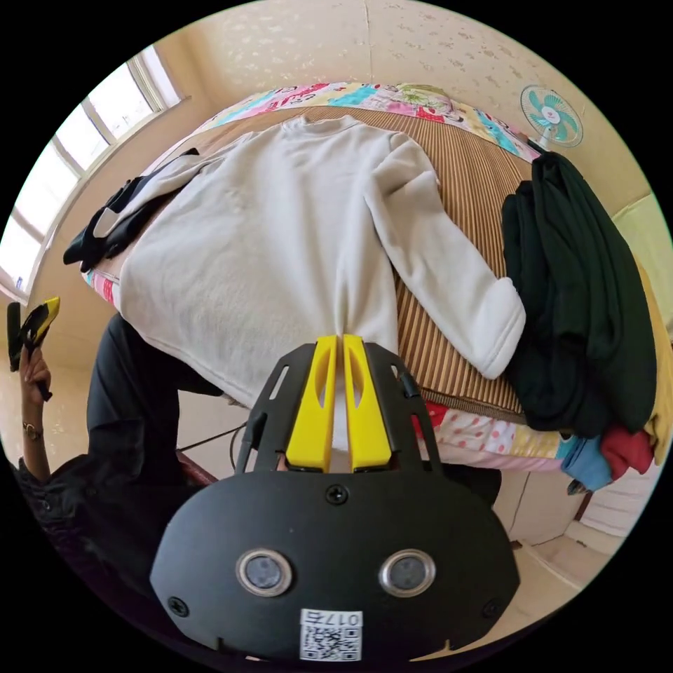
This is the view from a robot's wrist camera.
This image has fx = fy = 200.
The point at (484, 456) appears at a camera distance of 8 in.
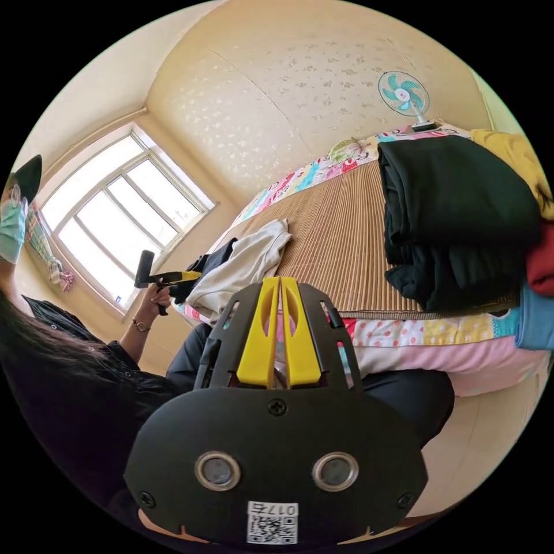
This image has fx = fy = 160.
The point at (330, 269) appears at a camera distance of 16 in.
